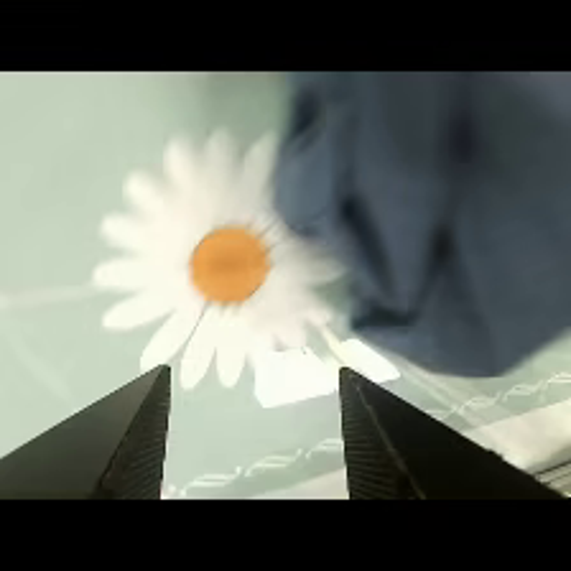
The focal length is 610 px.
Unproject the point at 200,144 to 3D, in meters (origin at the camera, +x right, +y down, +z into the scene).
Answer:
(-0.027, -0.063, 0.254)

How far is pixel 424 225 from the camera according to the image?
1.037ft

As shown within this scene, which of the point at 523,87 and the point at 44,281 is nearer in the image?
the point at 44,281

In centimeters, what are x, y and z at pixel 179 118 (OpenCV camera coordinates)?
(-3.5, -7.2, 24.8)

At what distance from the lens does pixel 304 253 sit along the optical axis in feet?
0.95

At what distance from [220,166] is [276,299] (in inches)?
2.68

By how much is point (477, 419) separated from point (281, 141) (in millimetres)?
222

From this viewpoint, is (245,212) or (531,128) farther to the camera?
(531,128)

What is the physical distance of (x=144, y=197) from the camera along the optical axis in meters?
0.25

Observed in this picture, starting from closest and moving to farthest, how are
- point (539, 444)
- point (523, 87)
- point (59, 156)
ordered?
point (59, 156) < point (523, 87) < point (539, 444)

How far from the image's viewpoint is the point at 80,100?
0.23m

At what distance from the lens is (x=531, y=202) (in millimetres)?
344

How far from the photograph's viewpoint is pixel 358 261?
0.997ft

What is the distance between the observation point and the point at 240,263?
27.5 cm

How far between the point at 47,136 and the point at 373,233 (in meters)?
0.16

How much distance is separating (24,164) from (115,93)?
44mm

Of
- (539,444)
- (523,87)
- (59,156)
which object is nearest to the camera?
(59,156)

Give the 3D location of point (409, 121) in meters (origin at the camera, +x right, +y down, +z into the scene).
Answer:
(0.069, -0.084, 0.295)

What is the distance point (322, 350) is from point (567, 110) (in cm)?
19.1

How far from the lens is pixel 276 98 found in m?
0.26

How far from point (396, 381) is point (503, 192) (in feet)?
0.39

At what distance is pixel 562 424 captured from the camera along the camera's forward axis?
0.42 m

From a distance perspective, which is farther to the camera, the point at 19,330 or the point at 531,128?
the point at 531,128
